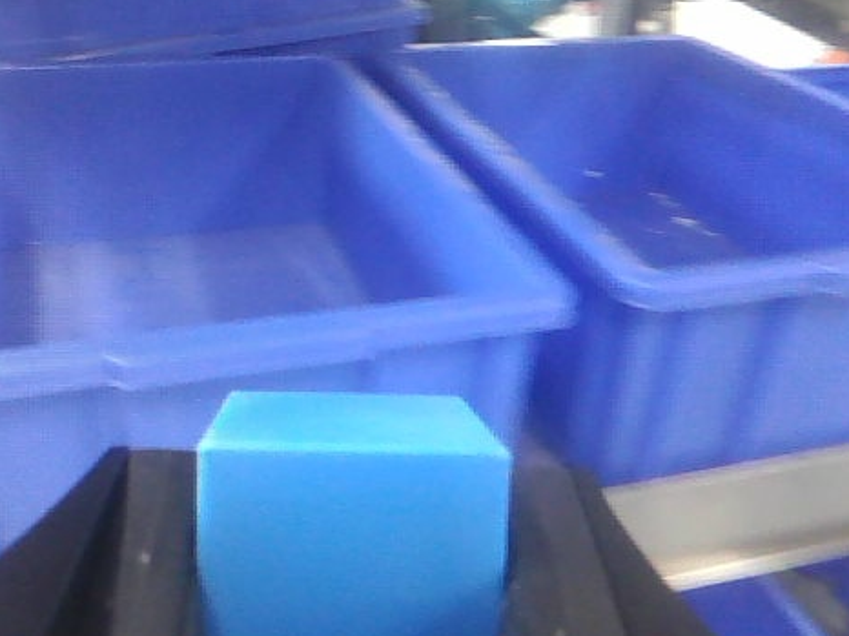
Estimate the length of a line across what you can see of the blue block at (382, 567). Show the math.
True span ≈ 3.5 cm
Edge pixels: (199, 564), (503, 569)
Span in pixels = √((503 − 199)² + (569 − 564)²) = 304 px
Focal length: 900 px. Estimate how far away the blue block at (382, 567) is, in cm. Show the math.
Distance = focal length × true span / span in pixels = 900 × 3.5 / 304 = 10.4 cm
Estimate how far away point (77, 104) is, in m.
0.80
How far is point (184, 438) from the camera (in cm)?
45.8
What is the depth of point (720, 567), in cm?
62.5
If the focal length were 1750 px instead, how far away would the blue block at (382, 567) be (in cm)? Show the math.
Distance = focal length × true span / span in pixels = 1750 × 3.5 / 304 = 20.1 cm
